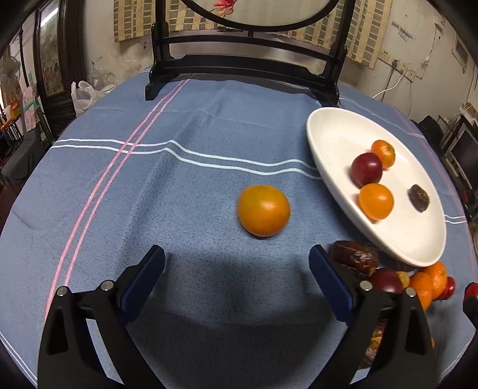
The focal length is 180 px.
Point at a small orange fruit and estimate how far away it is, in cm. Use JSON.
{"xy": [263, 207], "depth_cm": 12.1}
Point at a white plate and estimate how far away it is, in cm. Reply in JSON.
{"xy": [355, 130], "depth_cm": 23.5}
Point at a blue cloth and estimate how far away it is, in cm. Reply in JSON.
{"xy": [236, 311], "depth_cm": 10.4}
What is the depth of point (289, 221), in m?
0.147
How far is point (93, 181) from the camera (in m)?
0.150
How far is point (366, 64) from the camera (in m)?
0.560
